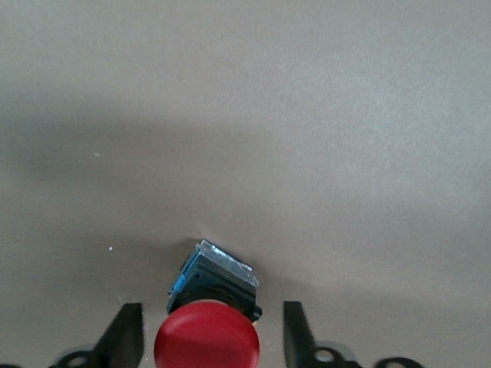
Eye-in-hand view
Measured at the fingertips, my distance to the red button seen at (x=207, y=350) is 27 mm.
